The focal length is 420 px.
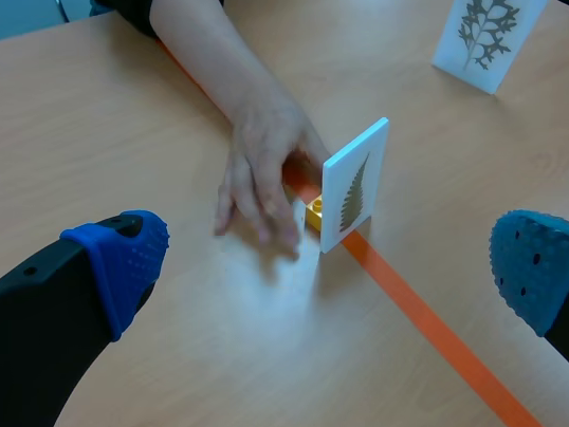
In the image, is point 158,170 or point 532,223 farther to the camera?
point 158,170

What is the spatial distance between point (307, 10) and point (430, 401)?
1.709 ft

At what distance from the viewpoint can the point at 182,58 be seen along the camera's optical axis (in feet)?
1.436

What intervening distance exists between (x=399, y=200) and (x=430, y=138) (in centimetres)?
9.7

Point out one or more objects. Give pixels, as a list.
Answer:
- small yellow block [315,212]

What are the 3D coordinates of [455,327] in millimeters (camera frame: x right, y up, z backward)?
(129, -86, -311)

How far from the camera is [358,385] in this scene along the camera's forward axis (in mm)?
284

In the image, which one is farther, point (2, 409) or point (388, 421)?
point (388, 421)

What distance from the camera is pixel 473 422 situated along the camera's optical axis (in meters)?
0.271

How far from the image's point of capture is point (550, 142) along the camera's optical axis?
1.436ft

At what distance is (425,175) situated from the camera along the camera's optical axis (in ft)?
1.323

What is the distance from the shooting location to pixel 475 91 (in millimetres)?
488

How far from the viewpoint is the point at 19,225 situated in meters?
0.355

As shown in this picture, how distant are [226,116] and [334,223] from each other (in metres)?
0.171

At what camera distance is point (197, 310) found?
31.4 cm

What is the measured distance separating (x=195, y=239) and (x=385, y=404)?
193mm

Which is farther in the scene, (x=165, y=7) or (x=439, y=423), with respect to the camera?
(x=165, y=7)

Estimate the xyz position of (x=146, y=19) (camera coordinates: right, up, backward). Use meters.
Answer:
(-0.154, 0.217, -0.465)
